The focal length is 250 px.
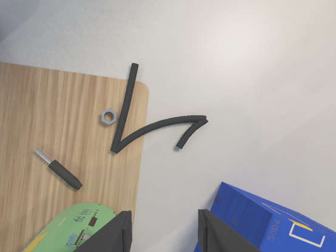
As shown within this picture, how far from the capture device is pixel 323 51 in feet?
0.825

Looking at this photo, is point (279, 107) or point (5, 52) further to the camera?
point (279, 107)

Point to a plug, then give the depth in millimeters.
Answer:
(60, 171), 212 millimeters

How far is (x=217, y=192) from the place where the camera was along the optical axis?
0.236 m

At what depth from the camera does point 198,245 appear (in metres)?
0.229

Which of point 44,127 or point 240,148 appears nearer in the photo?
point 44,127

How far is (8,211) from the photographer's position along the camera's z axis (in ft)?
0.703

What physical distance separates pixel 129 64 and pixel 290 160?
184 mm

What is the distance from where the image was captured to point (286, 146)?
246mm

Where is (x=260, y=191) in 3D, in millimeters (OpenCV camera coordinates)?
(92, 64, 242)

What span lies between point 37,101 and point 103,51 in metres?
0.074

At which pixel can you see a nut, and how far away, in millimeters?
(105, 120), 218 millimeters

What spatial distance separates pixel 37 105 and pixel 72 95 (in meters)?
0.031

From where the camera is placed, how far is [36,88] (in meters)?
0.218

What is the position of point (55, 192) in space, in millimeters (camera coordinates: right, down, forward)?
(-100, 59, 219)

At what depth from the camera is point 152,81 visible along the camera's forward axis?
231 mm

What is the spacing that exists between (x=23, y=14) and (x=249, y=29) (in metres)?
0.208

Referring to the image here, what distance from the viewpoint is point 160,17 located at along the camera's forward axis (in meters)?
0.232
